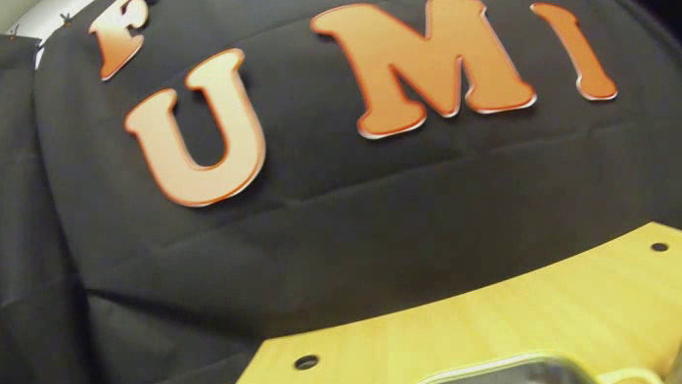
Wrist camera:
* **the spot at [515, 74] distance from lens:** 54.7 centimetres
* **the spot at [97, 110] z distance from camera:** 59.1 centimetres
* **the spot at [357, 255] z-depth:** 63.2 centimetres
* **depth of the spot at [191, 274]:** 63.2 centimetres
